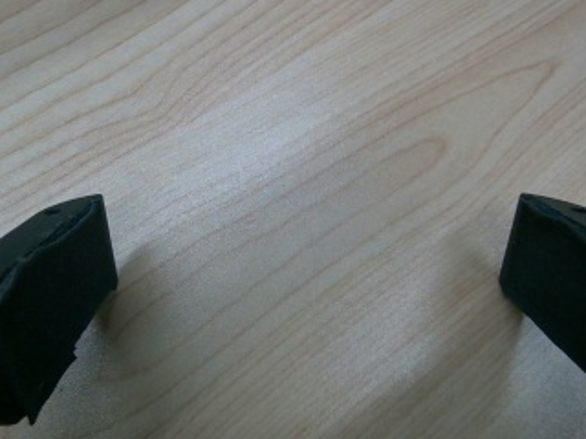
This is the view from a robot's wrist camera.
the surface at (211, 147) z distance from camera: 11 centimeters.
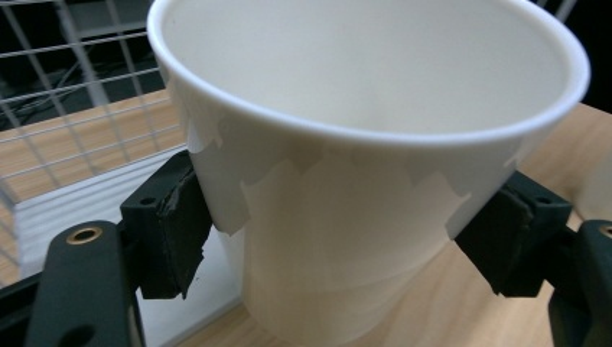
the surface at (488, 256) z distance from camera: 8 centimeters.
